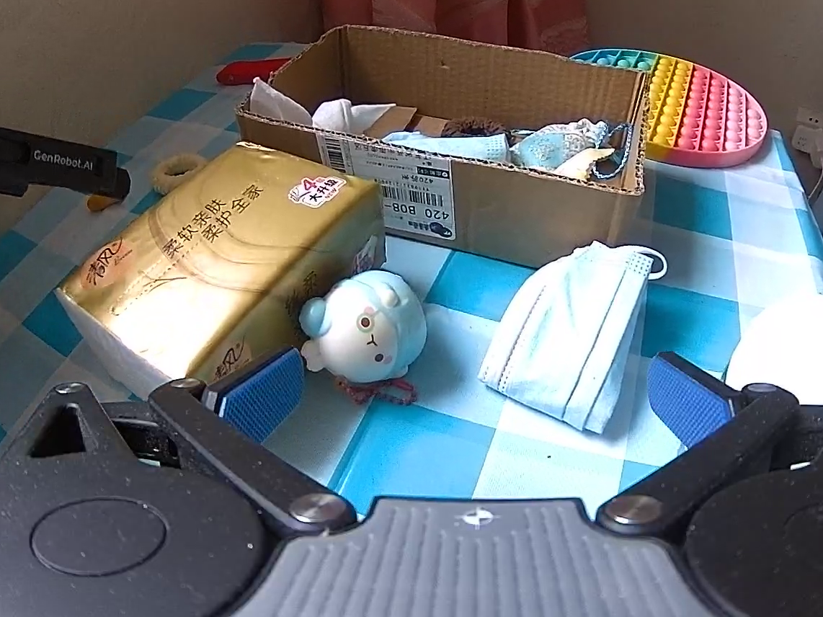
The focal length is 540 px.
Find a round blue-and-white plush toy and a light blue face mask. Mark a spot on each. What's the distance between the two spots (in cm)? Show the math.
Round blue-and-white plush toy: pixel (370, 327), depth: about 20.6 cm
Light blue face mask: pixel (558, 353), depth: about 21.6 cm
Gap in the image plane: about 7.6 cm
Depth gap = 21.6 - 20.6 = 1.0 cm
Distance = sqrt(gap in the image plane^2 + depth gap^2) = sqrt(7.6^2 + 1.0^2) = 7.7 cm
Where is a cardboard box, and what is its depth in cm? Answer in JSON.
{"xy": [497, 210], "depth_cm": 27.0}
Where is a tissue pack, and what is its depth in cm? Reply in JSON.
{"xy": [205, 282], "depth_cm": 19.0}
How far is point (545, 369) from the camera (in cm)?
21.4
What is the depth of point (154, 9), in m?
0.398
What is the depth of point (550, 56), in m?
0.344
